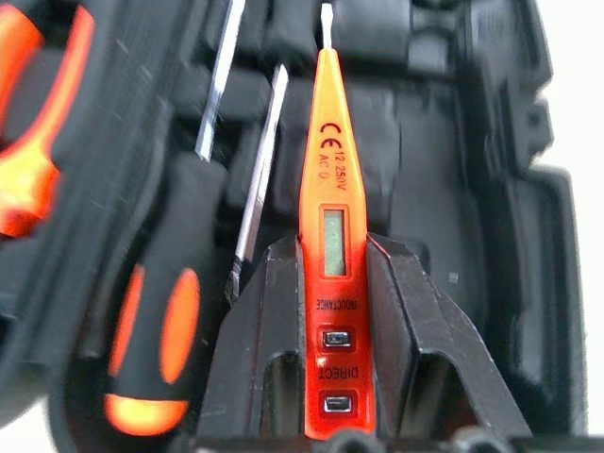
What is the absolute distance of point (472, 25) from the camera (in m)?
0.15

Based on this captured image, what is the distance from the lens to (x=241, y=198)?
0.403 feet

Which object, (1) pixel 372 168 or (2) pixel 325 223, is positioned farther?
(1) pixel 372 168

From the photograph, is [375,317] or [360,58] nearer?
[375,317]

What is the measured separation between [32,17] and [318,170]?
0.14 meters

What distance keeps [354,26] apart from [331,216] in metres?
0.10

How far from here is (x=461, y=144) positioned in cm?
14.2

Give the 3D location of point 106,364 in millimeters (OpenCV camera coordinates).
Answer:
(-55, 38, 103)

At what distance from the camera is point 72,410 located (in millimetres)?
95

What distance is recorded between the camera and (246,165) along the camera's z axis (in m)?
0.13

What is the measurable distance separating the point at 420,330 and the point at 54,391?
9.3cm

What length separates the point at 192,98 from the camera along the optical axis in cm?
13.3

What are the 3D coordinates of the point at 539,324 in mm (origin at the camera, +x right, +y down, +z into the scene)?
(71, 29, 110)

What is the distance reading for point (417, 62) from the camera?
0.15 metres

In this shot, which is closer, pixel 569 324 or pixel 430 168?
pixel 569 324

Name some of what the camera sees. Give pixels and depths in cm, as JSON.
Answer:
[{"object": "orange tester screwdriver", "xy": [327, 189], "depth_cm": 9.3}]

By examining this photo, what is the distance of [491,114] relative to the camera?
0.14 metres

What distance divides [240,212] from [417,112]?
0.264 ft
